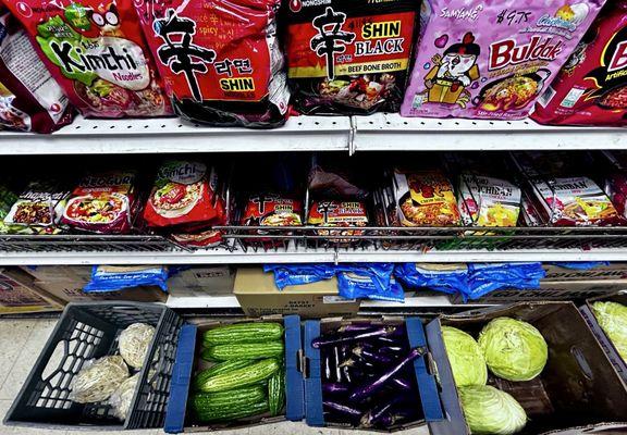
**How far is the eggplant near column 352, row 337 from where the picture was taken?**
1069 millimeters

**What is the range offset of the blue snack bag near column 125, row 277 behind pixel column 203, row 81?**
334 millimeters

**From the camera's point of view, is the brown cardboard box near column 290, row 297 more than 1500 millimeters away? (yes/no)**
no

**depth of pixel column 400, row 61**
651 millimeters

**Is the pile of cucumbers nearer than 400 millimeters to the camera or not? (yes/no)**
no

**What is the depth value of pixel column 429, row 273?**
977 millimeters

